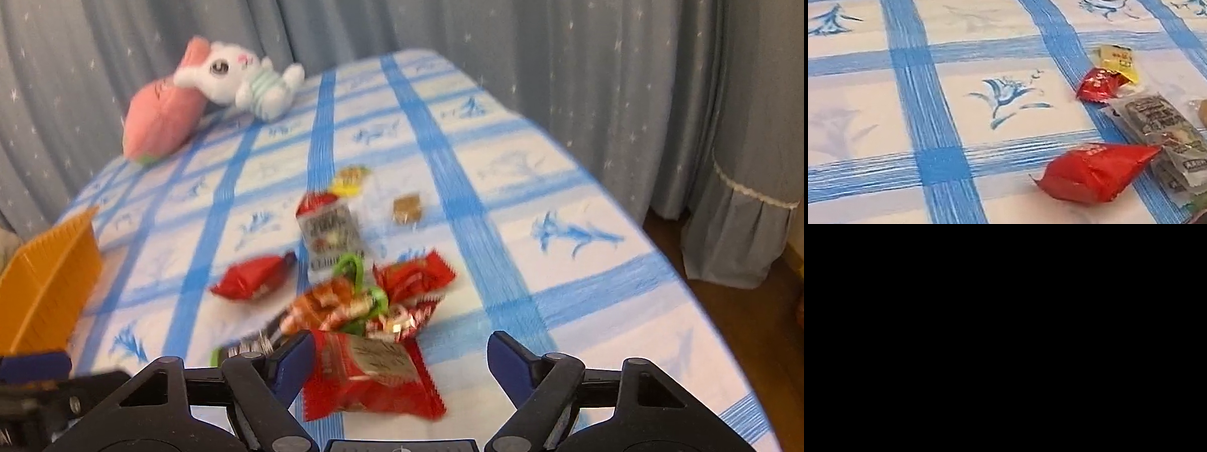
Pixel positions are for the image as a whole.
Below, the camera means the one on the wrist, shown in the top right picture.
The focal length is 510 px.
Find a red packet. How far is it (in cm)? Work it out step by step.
Position in the image: (1096, 170)
Opposite edges: (1098, 144), (1098, 203)
Size in the image = 203 − 144 = 59 px
True size ≈ 3.1 cm
Depth = focal length × true size / size in the image = 510 × 3.1 / 59 = 26.8 cm
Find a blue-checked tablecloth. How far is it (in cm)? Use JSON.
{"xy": [932, 126], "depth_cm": 30.0}
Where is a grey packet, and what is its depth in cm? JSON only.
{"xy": [1167, 132], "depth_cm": 29.2}
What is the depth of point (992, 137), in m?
0.301
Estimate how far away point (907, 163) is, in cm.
27.6
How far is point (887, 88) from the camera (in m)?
0.319
